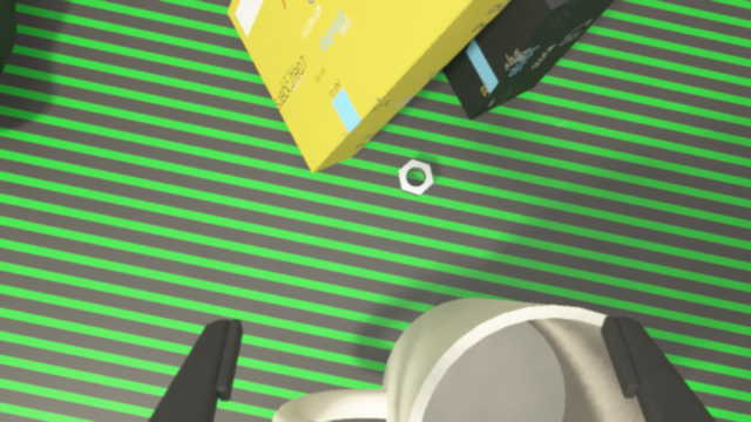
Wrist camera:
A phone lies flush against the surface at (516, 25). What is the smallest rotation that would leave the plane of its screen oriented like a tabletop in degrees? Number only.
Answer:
90
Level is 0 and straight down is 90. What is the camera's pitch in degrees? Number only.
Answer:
83
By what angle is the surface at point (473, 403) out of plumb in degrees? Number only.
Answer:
90
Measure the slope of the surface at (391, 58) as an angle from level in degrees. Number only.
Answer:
64
